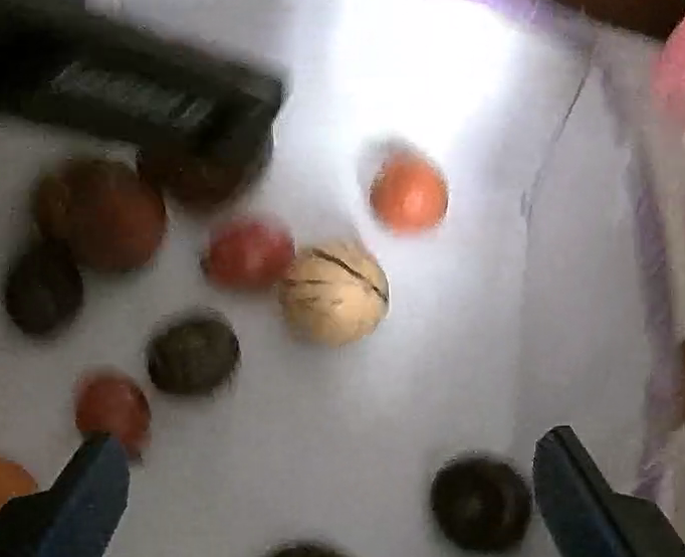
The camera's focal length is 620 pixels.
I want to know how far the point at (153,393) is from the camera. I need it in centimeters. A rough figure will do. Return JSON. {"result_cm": 26}
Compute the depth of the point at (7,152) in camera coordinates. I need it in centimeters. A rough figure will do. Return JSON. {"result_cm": 23}
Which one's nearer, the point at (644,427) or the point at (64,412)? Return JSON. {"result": "point at (644,427)"}
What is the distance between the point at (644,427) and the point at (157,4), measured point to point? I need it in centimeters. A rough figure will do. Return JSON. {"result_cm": 28}
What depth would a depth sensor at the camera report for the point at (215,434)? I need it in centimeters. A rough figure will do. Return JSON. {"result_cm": 25}
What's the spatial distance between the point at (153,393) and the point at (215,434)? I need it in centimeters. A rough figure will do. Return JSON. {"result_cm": 3}
